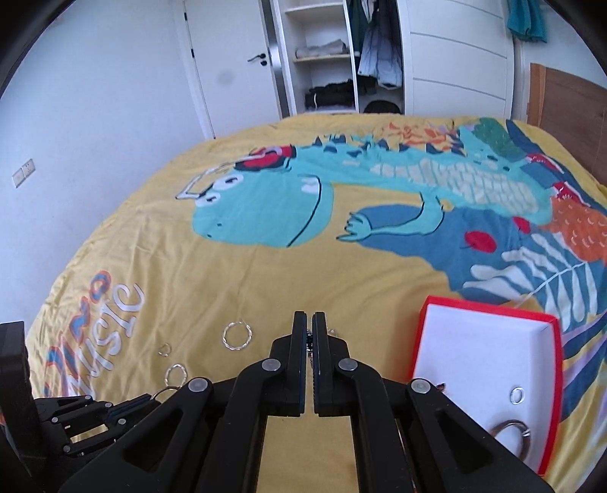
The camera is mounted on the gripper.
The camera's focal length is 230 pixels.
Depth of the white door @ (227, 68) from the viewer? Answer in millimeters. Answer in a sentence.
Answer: Its depth is about 1394 mm.
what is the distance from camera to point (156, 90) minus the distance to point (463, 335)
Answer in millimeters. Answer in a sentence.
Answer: It's 1051 mm deeper.
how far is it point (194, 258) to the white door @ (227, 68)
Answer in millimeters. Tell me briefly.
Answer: About 1959 mm, straight-line.
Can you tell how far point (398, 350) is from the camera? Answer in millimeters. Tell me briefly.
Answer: About 230 mm.
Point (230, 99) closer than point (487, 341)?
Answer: no
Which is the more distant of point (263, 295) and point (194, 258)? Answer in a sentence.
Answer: That would be point (194, 258).
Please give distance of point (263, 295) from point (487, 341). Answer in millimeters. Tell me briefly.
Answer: Roughly 298 mm in a straight line.
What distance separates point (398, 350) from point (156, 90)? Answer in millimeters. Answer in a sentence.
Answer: They're about 2312 mm apart.
